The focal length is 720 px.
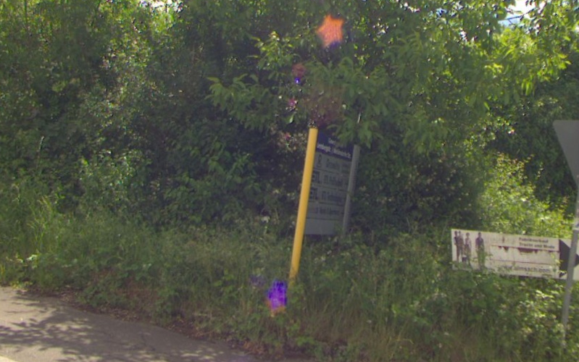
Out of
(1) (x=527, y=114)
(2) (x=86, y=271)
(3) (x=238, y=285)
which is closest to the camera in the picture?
(3) (x=238, y=285)

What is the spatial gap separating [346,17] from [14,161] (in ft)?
18.3

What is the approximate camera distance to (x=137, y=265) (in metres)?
7.52

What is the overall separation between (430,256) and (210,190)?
2.75 m

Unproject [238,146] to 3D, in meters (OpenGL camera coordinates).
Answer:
(-0.65, 0.42, -9.04)

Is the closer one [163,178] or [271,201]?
[271,201]

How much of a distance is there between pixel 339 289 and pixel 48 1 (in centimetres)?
797

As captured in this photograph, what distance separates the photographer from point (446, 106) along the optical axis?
10.7m

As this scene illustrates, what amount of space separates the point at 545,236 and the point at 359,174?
9.47ft

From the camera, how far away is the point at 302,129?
9925 mm

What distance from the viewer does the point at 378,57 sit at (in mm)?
9905

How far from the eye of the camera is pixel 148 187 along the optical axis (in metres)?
9.71

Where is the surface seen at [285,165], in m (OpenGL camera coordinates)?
(-0.06, 0.20, -9.36)

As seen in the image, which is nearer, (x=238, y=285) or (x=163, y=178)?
(x=238, y=285)

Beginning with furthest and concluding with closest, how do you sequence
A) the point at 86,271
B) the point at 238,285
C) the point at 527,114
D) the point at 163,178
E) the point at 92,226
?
the point at 527,114
the point at 163,178
the point at 92,226
the point at 86,271
the point at 238,285

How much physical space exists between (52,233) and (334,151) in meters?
3.38

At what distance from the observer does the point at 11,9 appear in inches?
485

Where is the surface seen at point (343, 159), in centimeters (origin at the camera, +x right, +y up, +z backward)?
(63, 25, -852)

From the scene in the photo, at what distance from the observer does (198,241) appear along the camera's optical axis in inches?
318

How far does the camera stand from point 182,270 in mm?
7487

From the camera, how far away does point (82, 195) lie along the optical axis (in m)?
10.2

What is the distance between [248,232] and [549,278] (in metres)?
3.41

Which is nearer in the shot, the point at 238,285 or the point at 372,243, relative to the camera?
the point at 238,285
